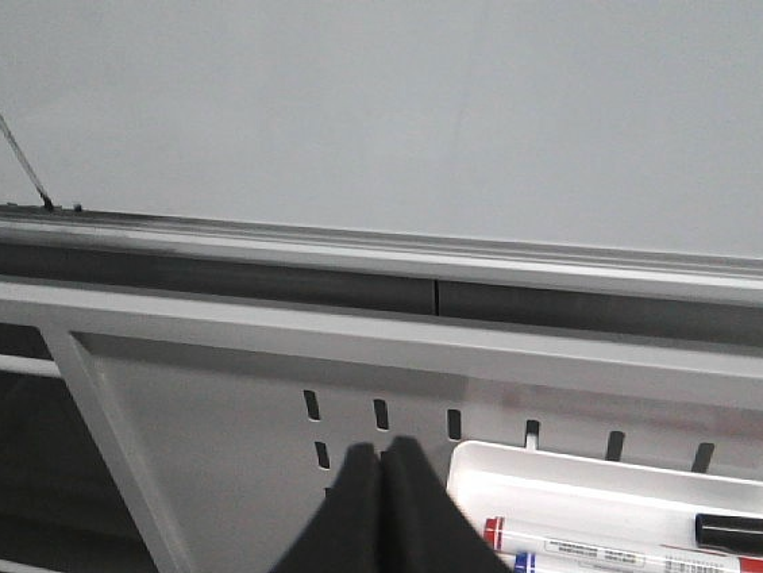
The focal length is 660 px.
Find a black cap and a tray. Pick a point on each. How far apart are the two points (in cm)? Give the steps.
Black cap: at (733, 533), depth ≈ 31.7 cm
Tray: at (588, 493), depth ≈ 34.7 cm
Offset across the image ≈ 6.1 cm
Depth offset = 34.7 − 31.7 = 3.0 cm
Straight-line distance = √(offset across the image² + depth offset²) = √(6.1² + 3.0²) = 6.8 cm
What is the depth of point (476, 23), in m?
0.221
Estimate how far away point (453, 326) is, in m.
0.308
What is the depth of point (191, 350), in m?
0.359
